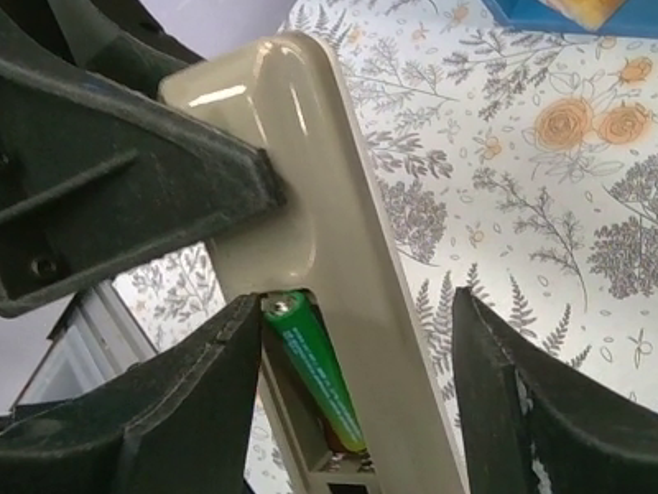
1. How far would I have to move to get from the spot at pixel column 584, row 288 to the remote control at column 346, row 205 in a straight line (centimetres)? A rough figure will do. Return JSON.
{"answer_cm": 27}
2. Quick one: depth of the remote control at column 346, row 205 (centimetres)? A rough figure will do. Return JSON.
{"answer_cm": 14}
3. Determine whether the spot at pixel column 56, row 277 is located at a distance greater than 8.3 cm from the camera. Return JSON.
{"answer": true}
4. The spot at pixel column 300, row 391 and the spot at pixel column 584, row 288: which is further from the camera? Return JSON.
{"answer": "spot at pixel column 584, row 288"}
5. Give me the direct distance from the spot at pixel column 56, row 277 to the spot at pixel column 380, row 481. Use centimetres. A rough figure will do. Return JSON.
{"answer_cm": 10}
